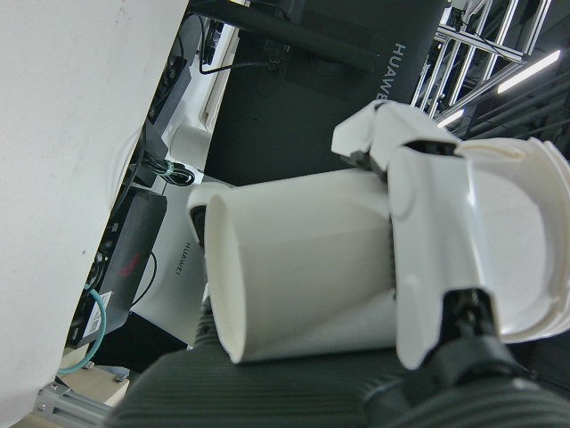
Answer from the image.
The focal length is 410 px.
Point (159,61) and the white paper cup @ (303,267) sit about 19.2 inches from each other.
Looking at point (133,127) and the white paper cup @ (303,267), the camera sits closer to the white paper cup @ (303,267).
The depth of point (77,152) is 16.1 inches.
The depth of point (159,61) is 20.1 inches.
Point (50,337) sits 19.3 inches from the camera.
